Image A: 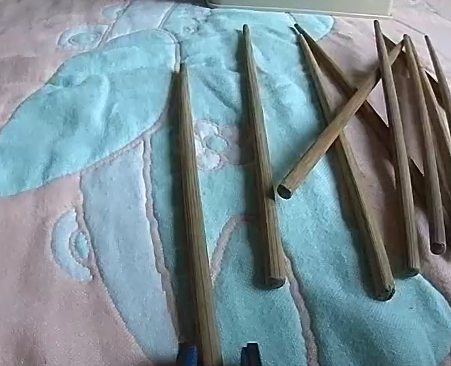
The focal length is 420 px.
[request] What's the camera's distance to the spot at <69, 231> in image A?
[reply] 16.1 cm
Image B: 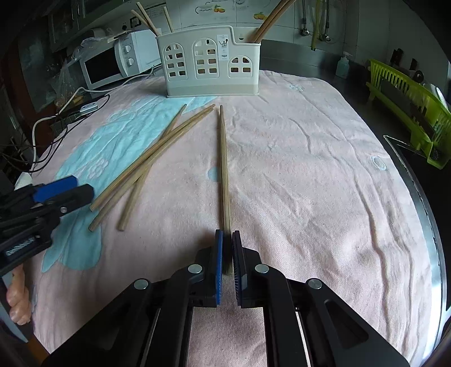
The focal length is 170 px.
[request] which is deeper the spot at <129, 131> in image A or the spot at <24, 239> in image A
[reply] the spot at <129, 131> in image A
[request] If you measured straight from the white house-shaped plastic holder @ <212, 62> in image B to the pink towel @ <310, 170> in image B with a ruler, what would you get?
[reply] 25.4 cm
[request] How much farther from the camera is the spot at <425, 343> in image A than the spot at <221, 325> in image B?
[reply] 3.9 cm
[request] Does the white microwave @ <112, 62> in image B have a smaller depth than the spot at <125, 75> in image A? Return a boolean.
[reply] false
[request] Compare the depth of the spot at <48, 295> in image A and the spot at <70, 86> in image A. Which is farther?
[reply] the spot at <70, 86> in image A
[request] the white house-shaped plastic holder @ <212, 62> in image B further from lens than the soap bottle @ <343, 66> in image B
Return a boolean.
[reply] false
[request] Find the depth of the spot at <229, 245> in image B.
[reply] 12.2 cm
